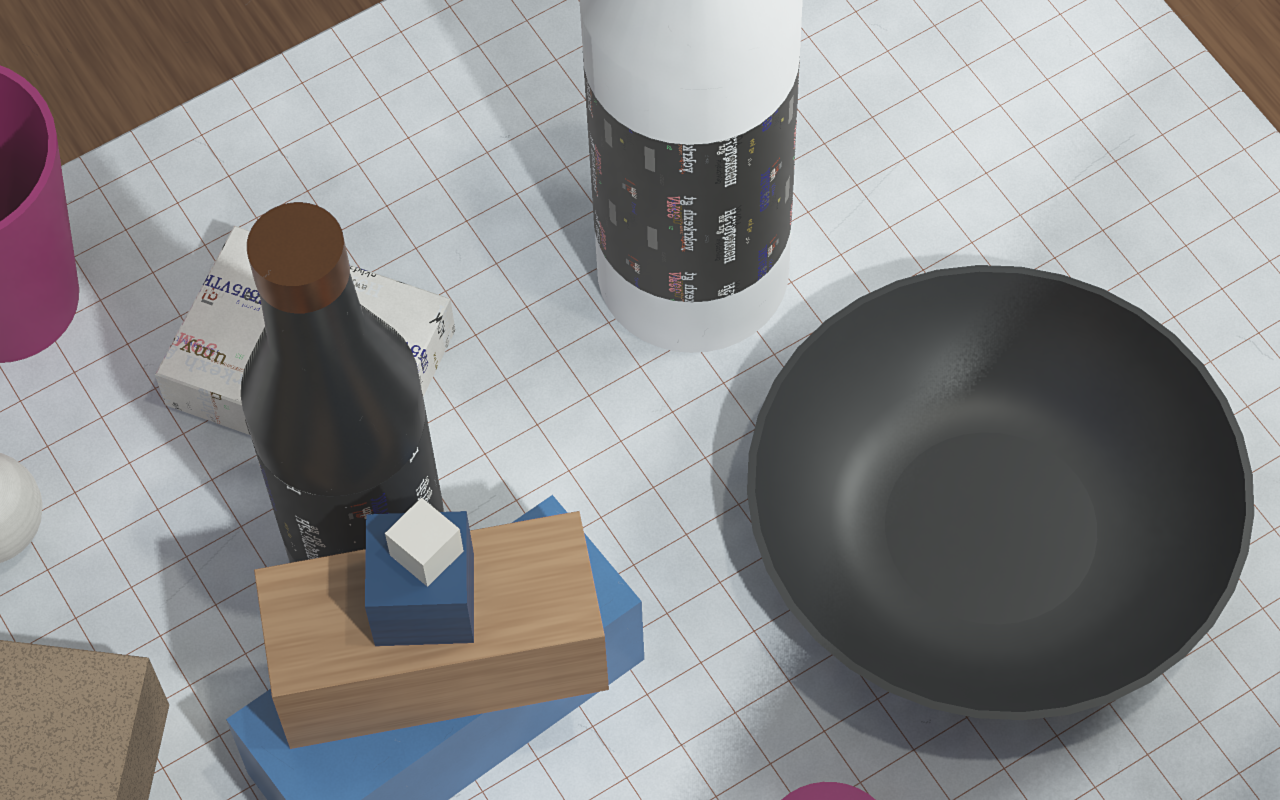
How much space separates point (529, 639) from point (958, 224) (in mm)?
292

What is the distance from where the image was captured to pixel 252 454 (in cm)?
112.1

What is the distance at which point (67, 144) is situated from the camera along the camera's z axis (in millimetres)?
2106

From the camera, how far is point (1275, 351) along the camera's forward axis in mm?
1132

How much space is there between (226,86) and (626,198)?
9.00 inches

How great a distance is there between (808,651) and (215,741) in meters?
0.220

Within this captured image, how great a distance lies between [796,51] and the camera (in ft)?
3.285

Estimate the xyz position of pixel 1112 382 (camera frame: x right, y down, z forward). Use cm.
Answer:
(17.9, -0.7, 110.6)

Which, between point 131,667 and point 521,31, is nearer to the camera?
point 131,667

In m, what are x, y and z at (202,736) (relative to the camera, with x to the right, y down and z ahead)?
(-0.160, 0.123, 1.067)

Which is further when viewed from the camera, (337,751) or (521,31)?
(521,31)

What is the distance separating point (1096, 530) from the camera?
109.4 cm

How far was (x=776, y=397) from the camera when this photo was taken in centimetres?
108.2

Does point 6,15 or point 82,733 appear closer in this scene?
point 82,733

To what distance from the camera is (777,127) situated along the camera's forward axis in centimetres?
102.2

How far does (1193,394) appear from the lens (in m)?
1.086

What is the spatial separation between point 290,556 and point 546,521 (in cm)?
11.9
